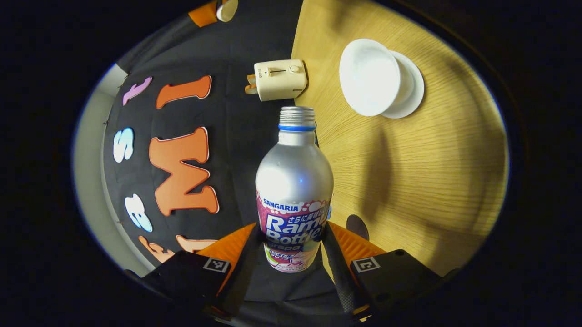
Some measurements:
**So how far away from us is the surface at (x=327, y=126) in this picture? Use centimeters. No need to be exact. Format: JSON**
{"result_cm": 33}

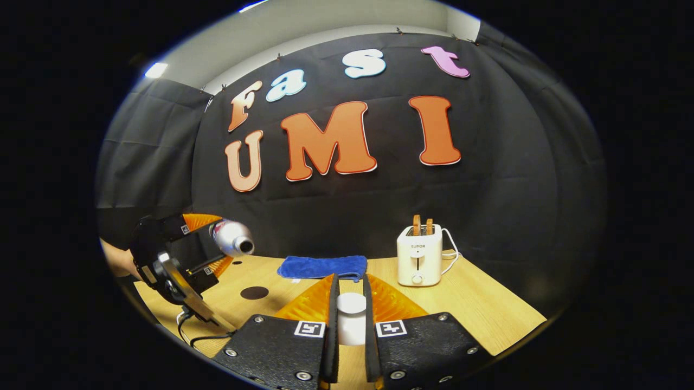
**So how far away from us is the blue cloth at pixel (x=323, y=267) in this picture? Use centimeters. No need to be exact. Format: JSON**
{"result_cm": 60}

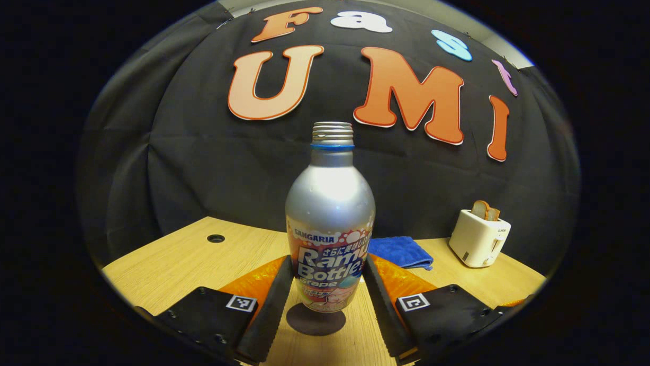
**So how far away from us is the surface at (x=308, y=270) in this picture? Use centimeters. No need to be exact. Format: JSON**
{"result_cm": 11}

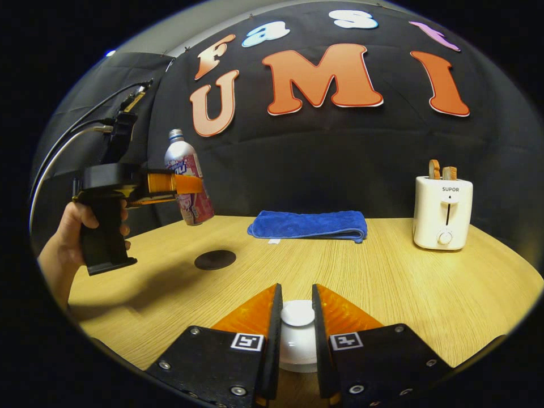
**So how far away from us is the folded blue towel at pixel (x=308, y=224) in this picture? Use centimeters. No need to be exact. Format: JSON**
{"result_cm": 50}

